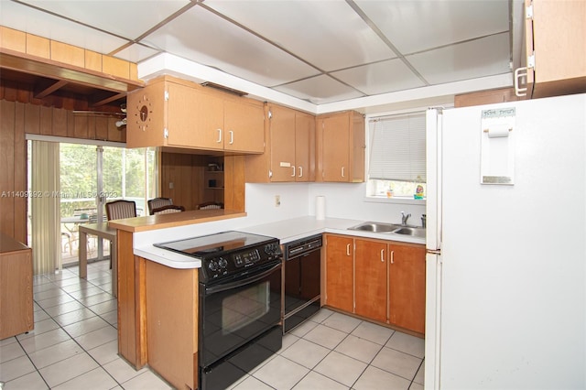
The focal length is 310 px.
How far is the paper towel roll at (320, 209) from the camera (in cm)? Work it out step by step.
Opposite edges: (320, 195), (320, 220)
Physical span: about 30.5 cm
Span in the image = 220 - 195 = 25 px
Depth = focal length * physical span / span in the image = 310 * 30.5 / 25 = 378.2 cm
